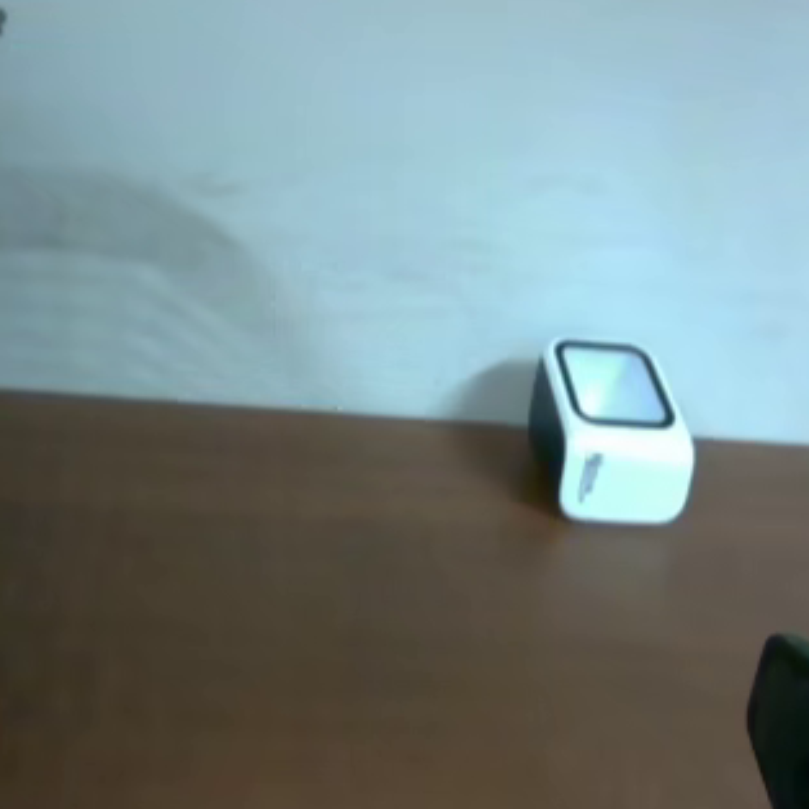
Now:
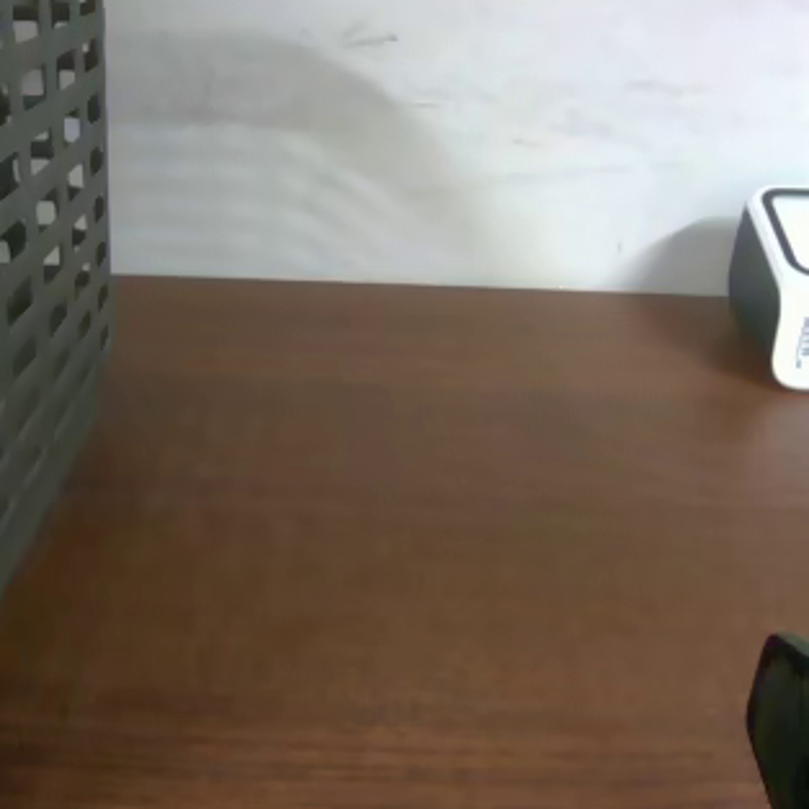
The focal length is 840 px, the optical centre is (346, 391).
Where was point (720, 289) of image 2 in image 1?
[522, 421]
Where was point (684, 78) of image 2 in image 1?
[490, 240]
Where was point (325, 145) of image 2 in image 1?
[171, 278]
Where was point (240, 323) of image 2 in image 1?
[81, 445]
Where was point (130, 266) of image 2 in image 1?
out of view
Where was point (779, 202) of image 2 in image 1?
[568, 353]
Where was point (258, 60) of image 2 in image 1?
[109, 198]
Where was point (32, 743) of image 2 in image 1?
out of view
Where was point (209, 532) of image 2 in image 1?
[40, 670]
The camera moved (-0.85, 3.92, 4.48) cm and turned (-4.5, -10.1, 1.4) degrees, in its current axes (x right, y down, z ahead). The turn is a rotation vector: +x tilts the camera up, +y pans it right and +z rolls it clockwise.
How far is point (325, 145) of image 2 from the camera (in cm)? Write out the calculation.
Same point in image 1: (171, 278)
Lens distortion: small
Corrected for the turn = (171, 278) rotated by (4.5, 10.1, -1.4) degrees = (317, 215)
Shift in y = 215 - 145 = 70 px
Pixels from centre = 215 - 391 = -176 px
Depth = (focal length * move down - pixels from centre * move ahead) / shift = (840 * 3.92 - (-176) * 4.48) / 70 = (3292.8 - (-788.48)) / 70 = 4081.28 / 70 = 58.3 cm
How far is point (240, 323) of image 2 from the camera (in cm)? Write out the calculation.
Same point in image 1: (81, 445)
Lens distortion: small
Corrected for the turn = (81, 445) rotated by (4.5, 10.1, -1.4) degrees = (238, 382)
Shift in y = 382 - 323 = 59 px
Pixels from centre = 382 - 391 = -9 px
Depth = (focal length * move down - pixels from centre * move ahead) / shift = (840 * 3.92 - (-9) * 4.48) / 59 = (3292.8 - (-40.32)) / 59 = 3333.12 / 59 = 56.5 cm
